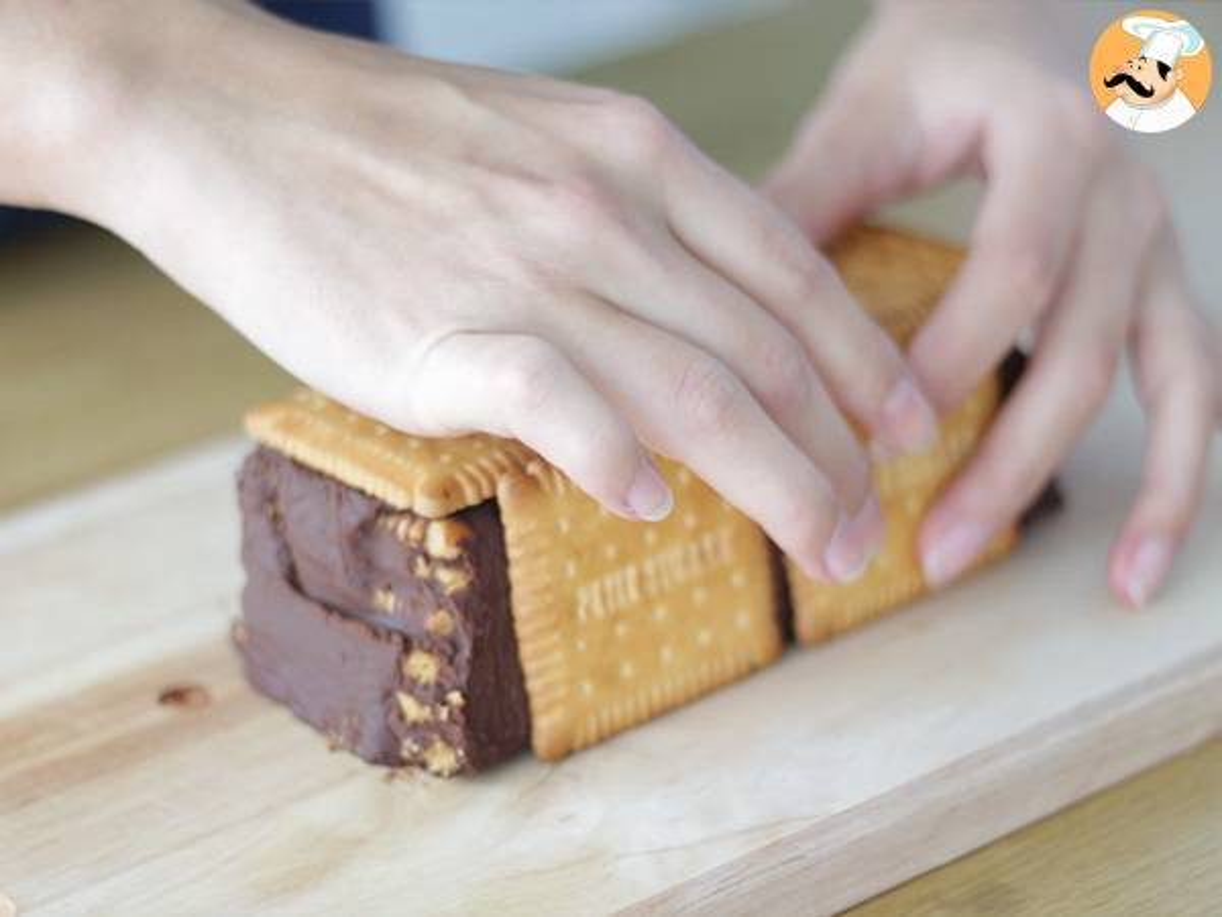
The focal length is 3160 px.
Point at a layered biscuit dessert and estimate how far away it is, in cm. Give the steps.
Location: (540, 571)
Opposite edges: (235, 638), (1047, 498)
Apparent span = √((1047 − 235)² + (638 − 498)²) = 824 px
Actual span ≈ 17.5 cm
Distance from the camera = focal length × actual span ÷ apparent span = 3160 × 17.5 ÷ 824 = 67.1 cm
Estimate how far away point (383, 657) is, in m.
0.665
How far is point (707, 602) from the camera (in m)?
0.691
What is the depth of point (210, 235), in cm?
65.8
